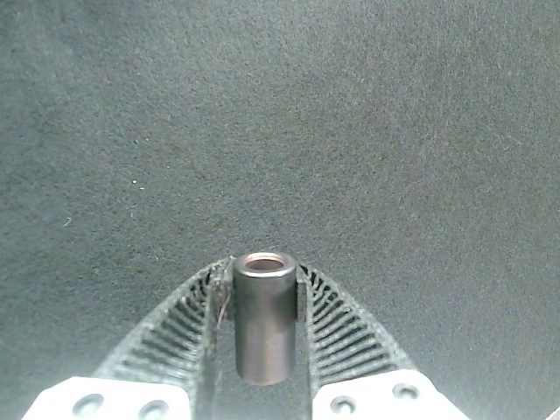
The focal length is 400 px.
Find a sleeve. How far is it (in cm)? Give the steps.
Pixel: (264, 332)
Edges: (264, 252), (264, 385)
Size in pixels = 385 - 252 = 133 px
True size: about 4.2 cm
Depth = focal length * true size / size in pixels = 400 * 4.2 / 133 = 12.6 cm
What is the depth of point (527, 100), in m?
0.289
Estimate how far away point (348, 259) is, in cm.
20.5
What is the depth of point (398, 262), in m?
0.216
